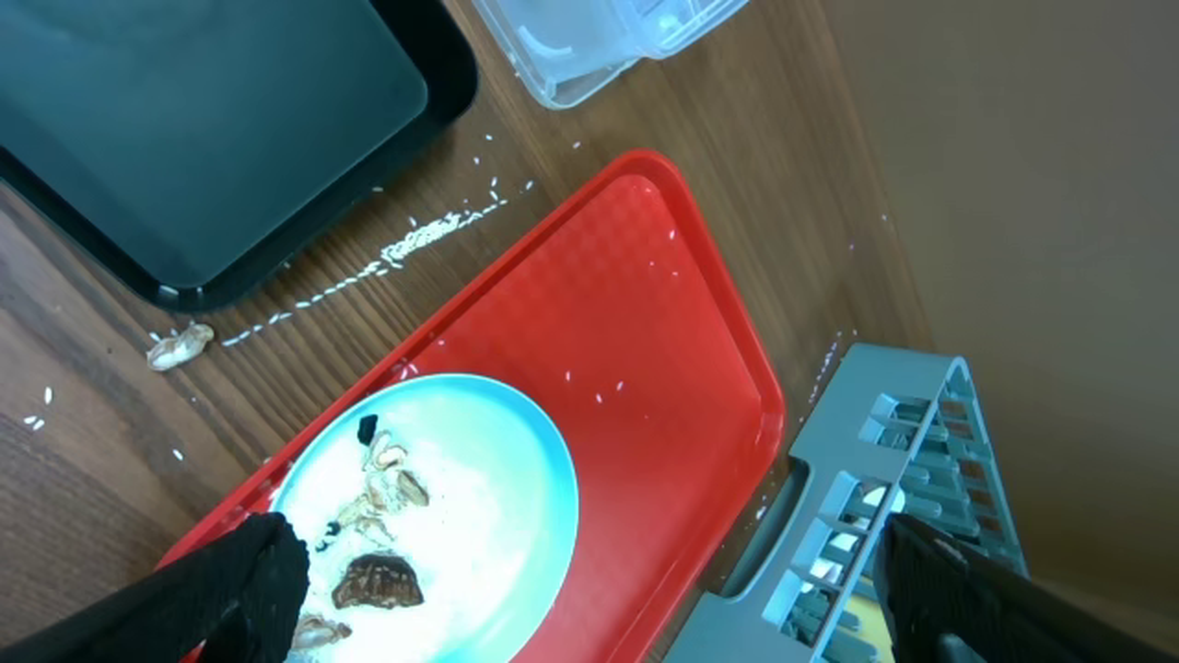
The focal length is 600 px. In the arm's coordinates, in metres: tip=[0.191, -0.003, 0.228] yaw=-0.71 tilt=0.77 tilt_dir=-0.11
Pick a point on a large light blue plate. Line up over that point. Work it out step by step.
Large light blue plate: at (461, 413)
Going straight down, the gripper lands at: (270, 379)
Error right in the image ≈ 0.095 m
Error up in the image ≈ -0.026 m
Image right, in the arm's axes = (cos(yaw), sin(yaw)) = (cos(-0.71), sin(-0.71)) = (0.758, -0.652)
Image up, in the arm's axes = (-sin(yaw), cos(yaw)) = (0.652, 0.758)
Move = error right × image right + error up × image up = 0.095 × (0.758, -0.652) + (-0.026) × (0.652, 0.758) = (0.055, -0.082) m
New position = tip + move = (0.191, -0.003) + (0.055, -0.082) = (0.246, -0.085) m
Distance to move = √(0.055² + (-0.082)²) = 0.099 m
Lined up before moving (within 0.02 m)? 0.099 ≥ 0.02, so no
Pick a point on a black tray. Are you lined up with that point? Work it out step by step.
Black tray: at (424, 28)
Going straight down, the gripper lands at: (270, 379)
Error right in the image ≈ 0.068 m
Error up in the image ≈ 0.176 m
Image right, in the arm's axes = (cos(yaw), sin(yaw)) = (cos(-0.71), sin(-0.71)) = (0.758, -0.652)
Image up, in the arm's axes = (-sin(yaw), cos(yaw)) = (0.652, 0.758)
Move = error right × image right + error up × image up = 0.068 × (0.758, -0.652) + 0.176 × (0.652, 0.758) = (0.166, 0.089) m
New position = tip + move = (0.191, -0.003) + (0.166, 0.089) = (0.357, 0.086) m
Distance to move = √(0.166² + 0.089²) = 0.188 m
Lined up (within 0.02 m)? 0.188 ≥ 0.02, so no
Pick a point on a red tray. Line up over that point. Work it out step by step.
Red tray: at (599, 319)
Going straight down, the gripper lands at: (270, 379)
Error right in the image ≈ 0.202 m
Error up in the image ≈ 0.026 m
Image right, in the arm's axes = (cos(yaw), sin(yaw)) = (cos(-0.71), sin(-0.71)) = (0.758, -0.652)
Image up, in the arm's axes = (-sin(yaw), cos(yaw)) = (0.652, 0.758)
Move = error right × image right + error up × image up = 0.202 × (0.758, -0.652) + 0.026 × (0.652, 0.758) = (0.170, -0.112) m
New position = tip + move = (0.191, -0.003) + (0.170, -0.112) = (0.361, -0.115) m
Distance to move = √(0.170² + (-0.112)²) = 0.204 m
Lined up before moving (within 0.02 m)? 0.204 ≥ 0.02, so no
